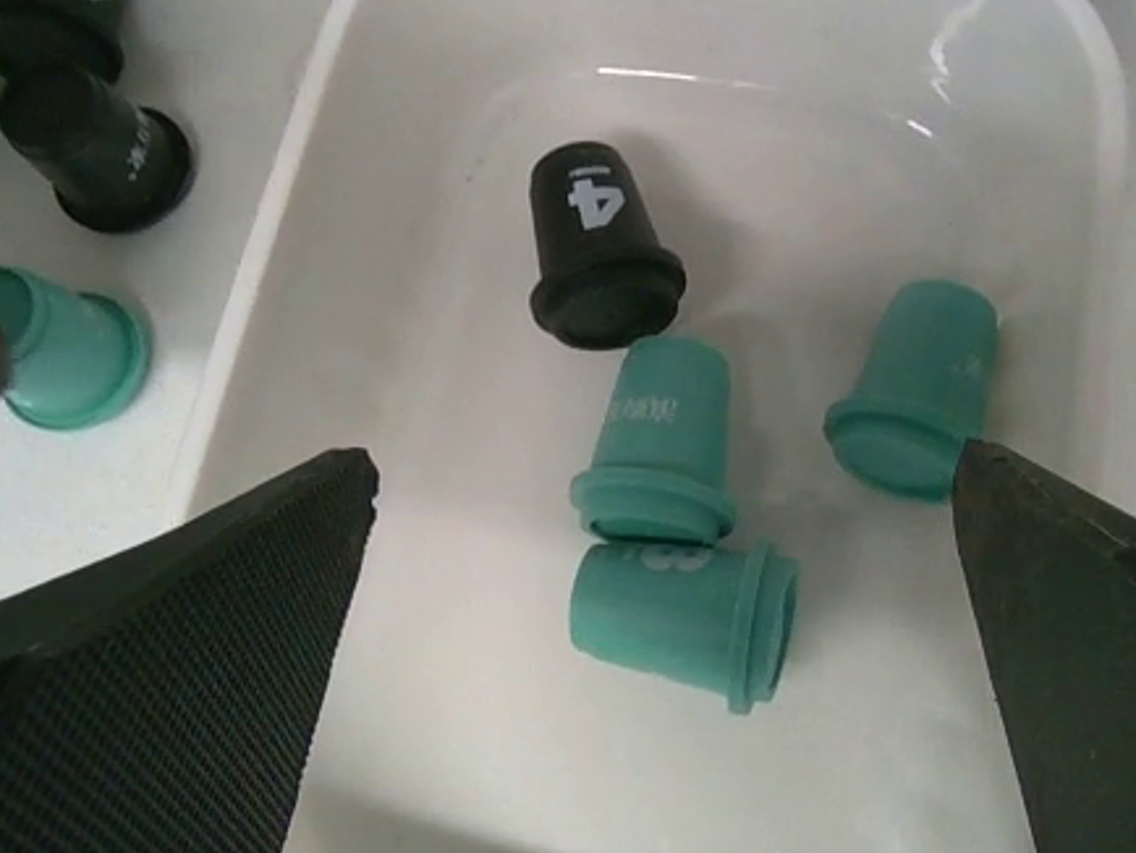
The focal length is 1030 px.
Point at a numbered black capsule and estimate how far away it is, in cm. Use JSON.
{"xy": [611, 289], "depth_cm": 22.9}
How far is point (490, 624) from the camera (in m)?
0.24
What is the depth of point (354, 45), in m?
0.22
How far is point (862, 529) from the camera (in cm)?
24.1
